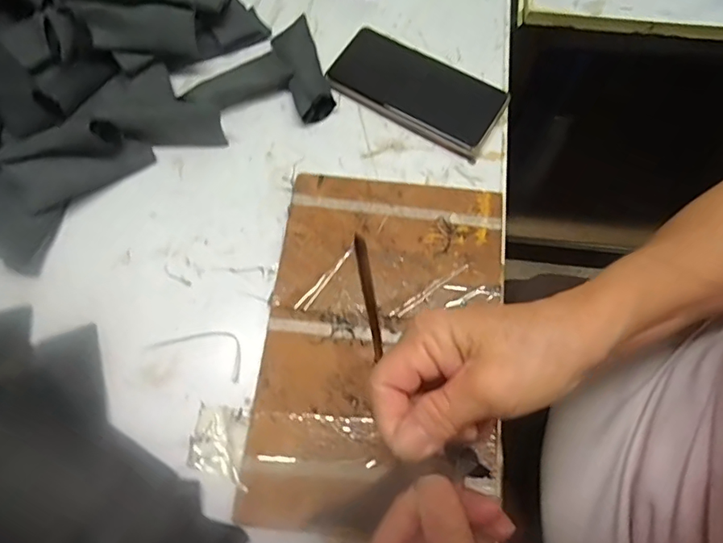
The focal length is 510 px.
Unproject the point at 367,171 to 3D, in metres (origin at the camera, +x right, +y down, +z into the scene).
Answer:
(0.005, -0.089, 0.457)

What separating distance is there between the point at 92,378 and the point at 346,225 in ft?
0.739

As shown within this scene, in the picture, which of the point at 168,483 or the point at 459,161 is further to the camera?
the point at 459,161

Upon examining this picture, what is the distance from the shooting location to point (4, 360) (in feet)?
1.306

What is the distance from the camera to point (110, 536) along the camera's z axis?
336 mm

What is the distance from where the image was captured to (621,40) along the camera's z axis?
21.17 inches

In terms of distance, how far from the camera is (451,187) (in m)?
0.441

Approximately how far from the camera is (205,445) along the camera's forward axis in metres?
0.377

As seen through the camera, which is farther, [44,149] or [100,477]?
[44,149]

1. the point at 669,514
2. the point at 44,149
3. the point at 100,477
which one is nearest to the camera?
the point at 669,514

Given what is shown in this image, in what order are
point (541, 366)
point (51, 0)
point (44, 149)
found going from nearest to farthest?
point (541, 366)
point (44, 149)
point (51, 0)

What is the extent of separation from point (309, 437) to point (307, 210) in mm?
180

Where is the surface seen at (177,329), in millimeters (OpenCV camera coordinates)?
(-144, 46, 408)

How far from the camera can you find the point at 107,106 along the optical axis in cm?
44.7

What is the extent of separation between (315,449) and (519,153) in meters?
0.742

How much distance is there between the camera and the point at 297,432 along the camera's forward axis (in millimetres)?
368

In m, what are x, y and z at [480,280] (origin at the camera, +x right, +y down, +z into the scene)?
(0.096, 0.007, 0.406)

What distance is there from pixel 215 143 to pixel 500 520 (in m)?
0.380

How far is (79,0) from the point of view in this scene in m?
0.434

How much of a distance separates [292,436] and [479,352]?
0.192m

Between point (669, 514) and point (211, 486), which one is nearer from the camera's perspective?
point (669, 514)

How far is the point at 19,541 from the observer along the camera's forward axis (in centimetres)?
32.2

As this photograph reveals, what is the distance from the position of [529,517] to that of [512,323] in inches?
8.24
